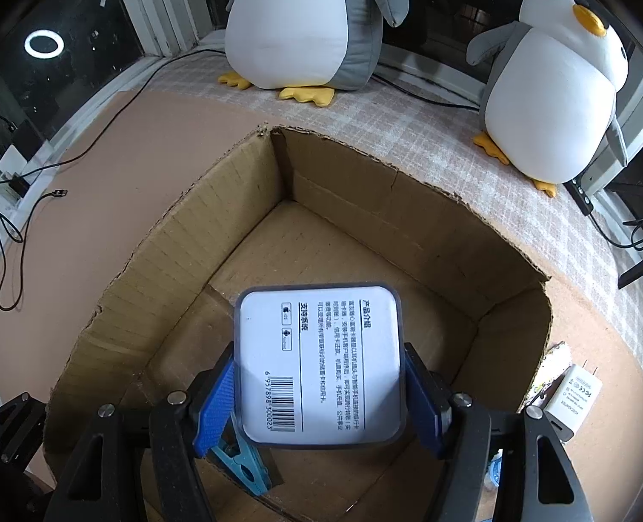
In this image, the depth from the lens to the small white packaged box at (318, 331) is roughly 95 mm.
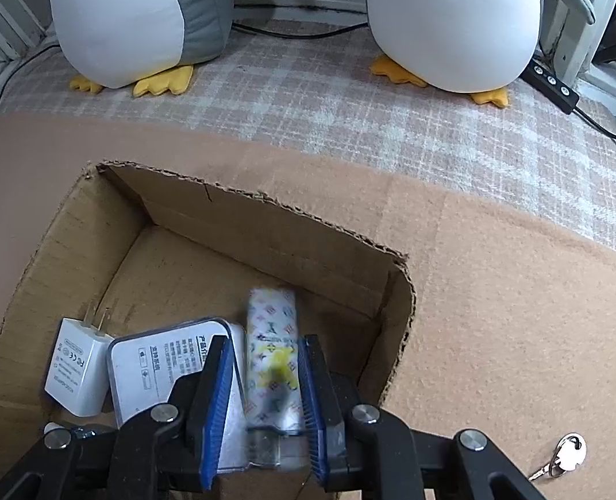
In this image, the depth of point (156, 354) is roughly 144 mm.
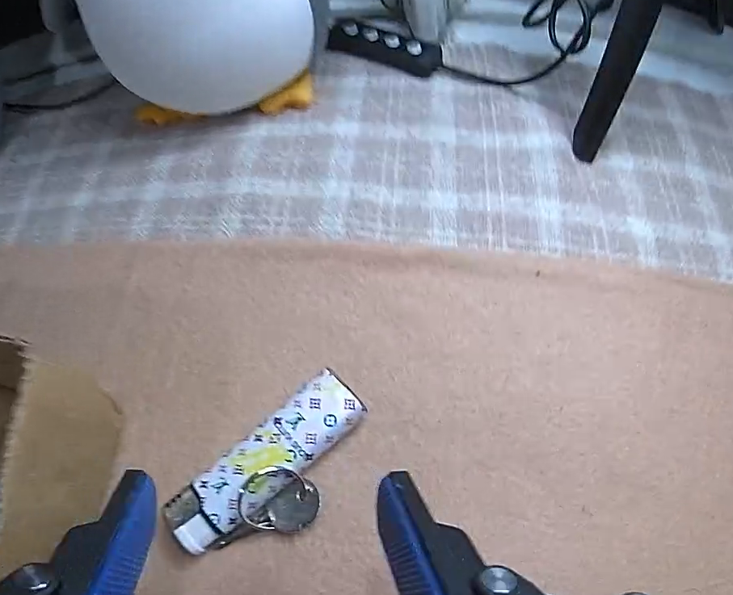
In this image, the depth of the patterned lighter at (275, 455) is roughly 163 mm.
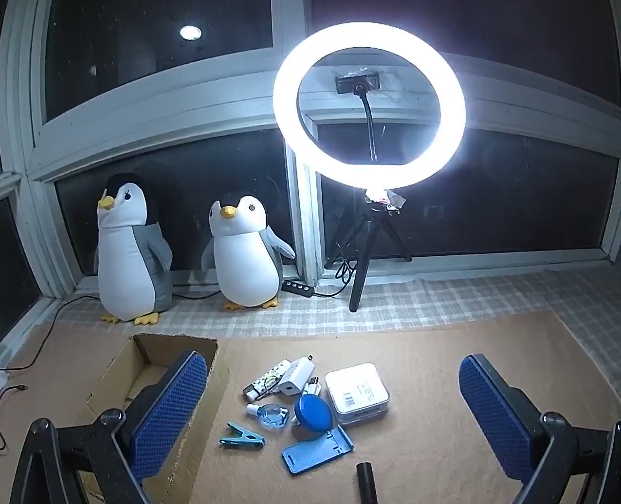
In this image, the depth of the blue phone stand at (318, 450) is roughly 288 mm.
